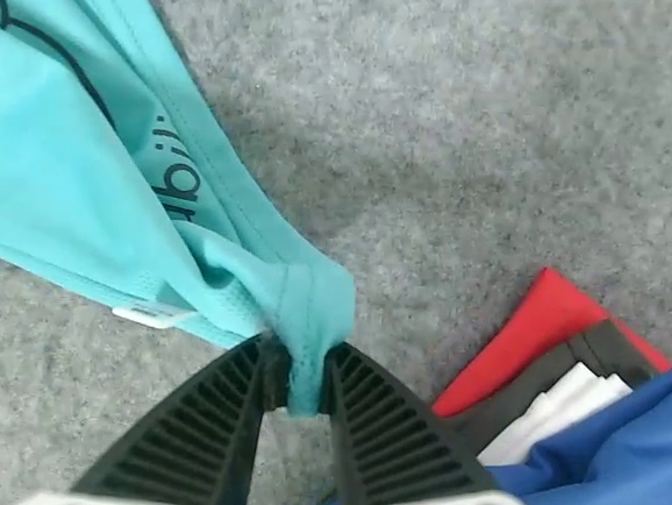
Between point column 460, row 456 and point column 424, row 142, the one closer to the camera is point column 460, row 456.
Between point column 50, row 97 and point column 527, row 298, the one closer to the camera is point column 50, row 97.
Between point column 172, row 434 and point column 593, row 7, the one closer to the camera is point column 172, row 434.
The depth of point column 584, row 162 is 0.22 meters.
The straight-line distance between point column 593, row 7 and point column 527, row 298 is 0.12 meters.
The direct distance between point column 424, row 142 and point column 460, row 456 works out to 0.15 meters.
